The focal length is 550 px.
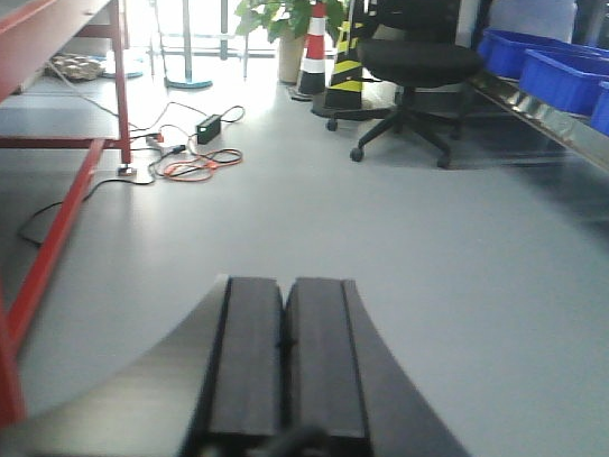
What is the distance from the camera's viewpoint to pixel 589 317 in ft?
5.013

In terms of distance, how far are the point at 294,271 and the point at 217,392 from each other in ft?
4.854

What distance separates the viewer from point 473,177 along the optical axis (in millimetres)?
2230

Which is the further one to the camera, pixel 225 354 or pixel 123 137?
pixel 123 137

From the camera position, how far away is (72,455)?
66mm

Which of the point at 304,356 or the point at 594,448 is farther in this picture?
the point at 594,448

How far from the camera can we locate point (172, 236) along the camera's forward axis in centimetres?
165.8

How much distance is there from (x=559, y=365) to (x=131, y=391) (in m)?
1.448

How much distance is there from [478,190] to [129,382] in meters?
2.162

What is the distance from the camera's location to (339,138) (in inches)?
97.69

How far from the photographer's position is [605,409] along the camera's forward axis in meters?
1.257

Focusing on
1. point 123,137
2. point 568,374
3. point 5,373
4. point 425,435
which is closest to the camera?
point 425,435

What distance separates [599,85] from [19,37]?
5.613 ft

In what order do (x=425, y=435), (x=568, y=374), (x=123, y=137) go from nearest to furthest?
(x=425, y=435), (x=568, y=374), (x=123, y=137)

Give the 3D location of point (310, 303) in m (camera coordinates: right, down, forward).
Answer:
(0.001, 0.015, 0.113)

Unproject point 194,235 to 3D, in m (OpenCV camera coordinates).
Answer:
(-0.336, 0.021, 1.676)

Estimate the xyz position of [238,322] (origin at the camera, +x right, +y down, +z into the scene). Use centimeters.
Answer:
(-1.3, 1.8, 10.7)

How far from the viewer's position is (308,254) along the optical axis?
1.644 metres

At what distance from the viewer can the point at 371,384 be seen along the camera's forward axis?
9.2 centimetres

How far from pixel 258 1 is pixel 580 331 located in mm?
2099

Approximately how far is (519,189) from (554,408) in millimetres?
1105

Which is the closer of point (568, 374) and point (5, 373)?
point (5, 373)

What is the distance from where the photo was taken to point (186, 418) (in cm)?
7.7
